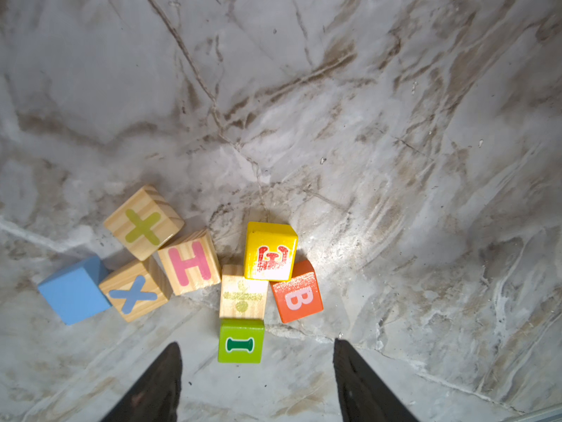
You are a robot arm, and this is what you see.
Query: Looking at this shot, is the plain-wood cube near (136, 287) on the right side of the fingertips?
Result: Nope.
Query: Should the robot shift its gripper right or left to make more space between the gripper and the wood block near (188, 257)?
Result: Right.
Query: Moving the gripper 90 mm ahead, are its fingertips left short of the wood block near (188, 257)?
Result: Nope.
